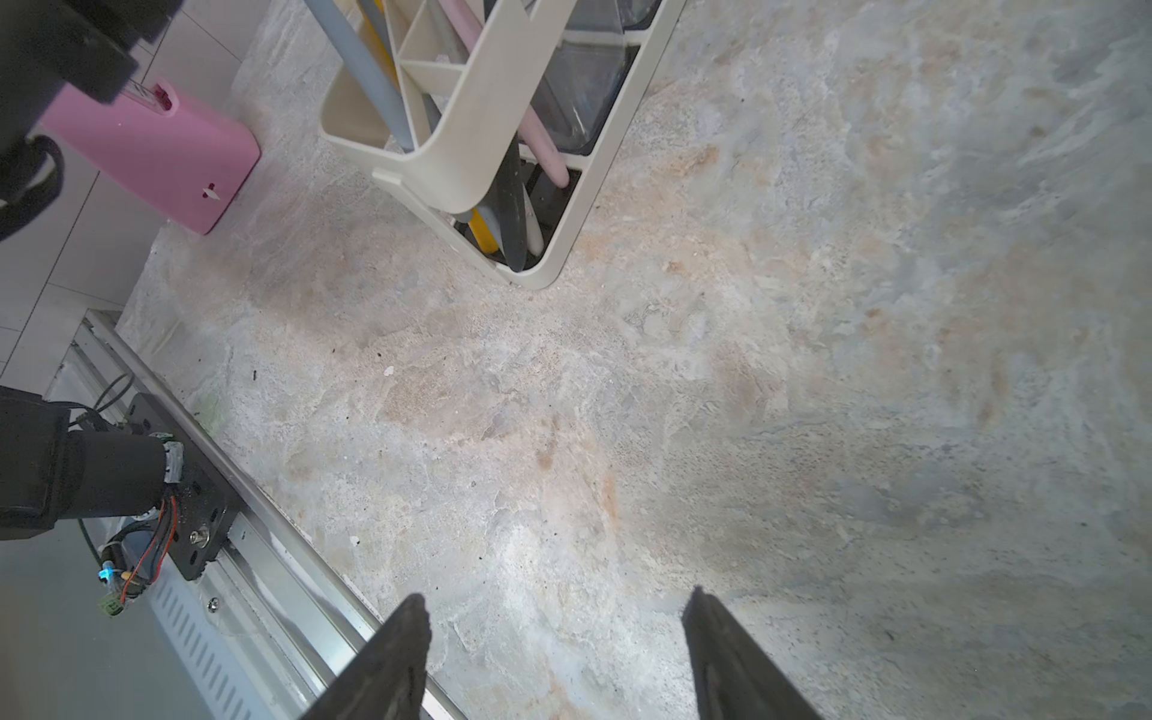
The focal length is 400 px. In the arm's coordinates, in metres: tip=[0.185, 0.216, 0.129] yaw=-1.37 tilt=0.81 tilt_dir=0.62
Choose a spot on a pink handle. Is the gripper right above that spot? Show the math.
Pink handle: pixel (534, 133)
Going straight down, the gripper lands at: (654, 552)
Offset right in the image: about -0.040 m
Offset up in the image: about 0.195 m
Image right, in the arm's axes = (cos(yaw), sin(yaw)) = (cos(-1.37), sin(-1.37)) = (0.199, -0.980)
Image up, in the arm's axes = (-sin(yaw), cos(yaw)) = (0.980, 0.199)
Move = offset right * image right + offset up * image up = -0.040 * (0.199, -0.980) + 0.195 * (0.980, 0.199) = (0.183, 0.078) m
Target = tip + move = (0.185, 0.216) + (0.183, 0.078) = (0.368, 0.294) m
Length of the move = sqrt(0.183^2 + 0.078^2) = 0.199 m
Lined up (within 0.02 m)? 0.199 >= 0.02, so no
